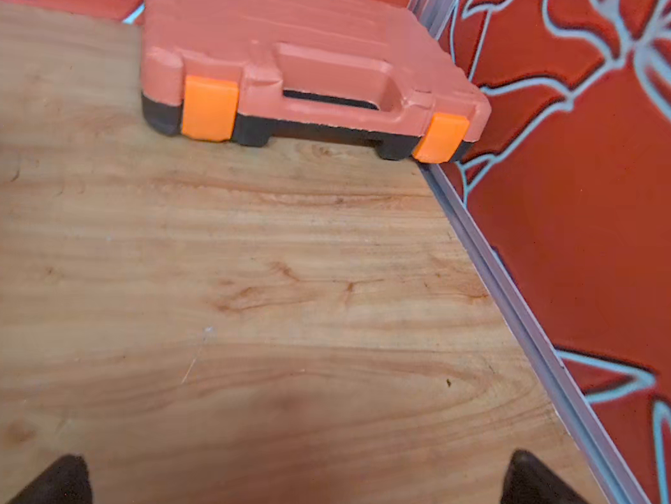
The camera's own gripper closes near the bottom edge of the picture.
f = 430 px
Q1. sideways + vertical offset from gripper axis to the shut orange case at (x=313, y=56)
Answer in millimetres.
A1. You'd move 10 mm right and 53 mm up.

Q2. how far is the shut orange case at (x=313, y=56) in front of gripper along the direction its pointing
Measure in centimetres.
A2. 28.9 cm in the pointing direction.

